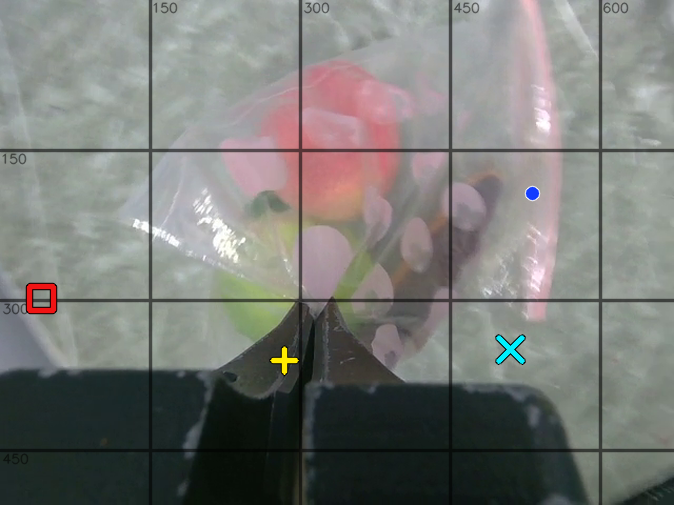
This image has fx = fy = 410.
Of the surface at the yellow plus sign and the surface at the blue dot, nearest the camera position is the surface at the yellow plus sign.
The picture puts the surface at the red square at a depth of 35.5 centimeters.
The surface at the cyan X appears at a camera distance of 34.1 centimeters.
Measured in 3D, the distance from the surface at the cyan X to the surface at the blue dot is 13.0 centimeters.
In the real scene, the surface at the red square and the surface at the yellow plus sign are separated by 36.5 centimeters, point to point.
